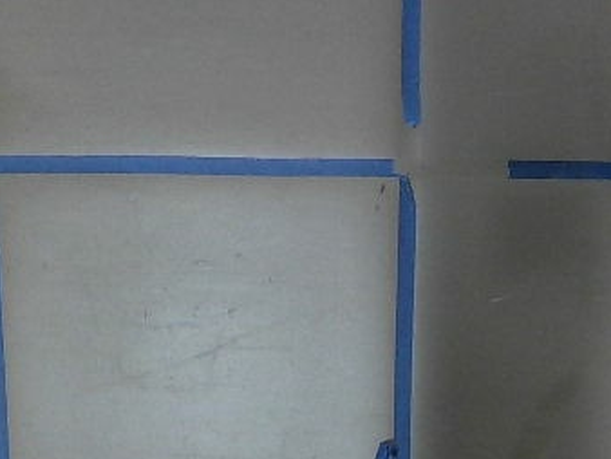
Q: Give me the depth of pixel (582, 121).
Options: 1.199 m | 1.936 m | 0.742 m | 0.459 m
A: 0.459 m
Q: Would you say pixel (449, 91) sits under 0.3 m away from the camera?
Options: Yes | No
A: No
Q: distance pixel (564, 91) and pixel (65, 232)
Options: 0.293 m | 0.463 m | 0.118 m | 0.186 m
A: 0.293 m
